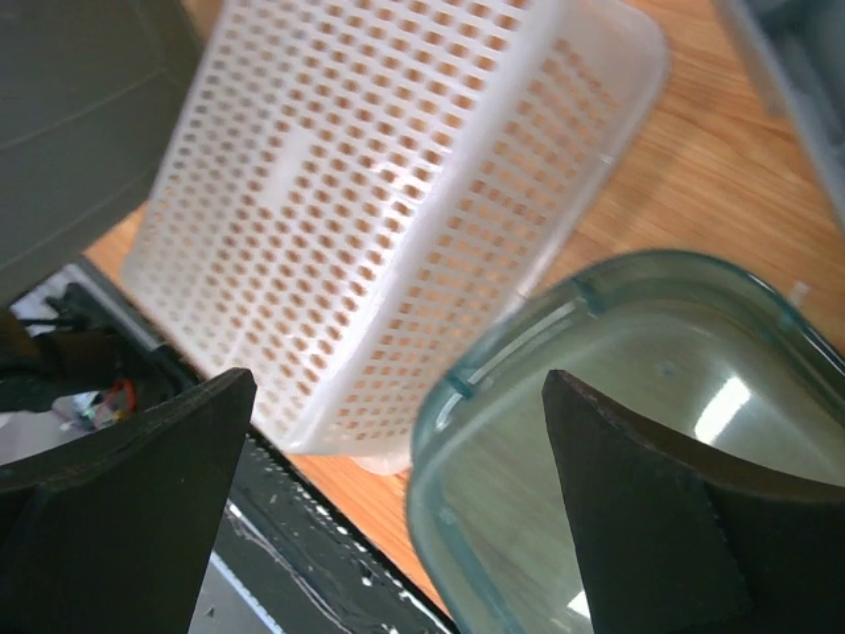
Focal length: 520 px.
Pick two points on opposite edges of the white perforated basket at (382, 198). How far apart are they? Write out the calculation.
Real size ~ 24.6 cm
Edges: (203, 63), (538, 281)
Apparent size = sqrt((538 - 203)**2 + (281 - 63)**2) = 400 px
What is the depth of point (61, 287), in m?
0.551
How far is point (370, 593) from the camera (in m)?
0.393
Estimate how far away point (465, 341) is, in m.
0.326
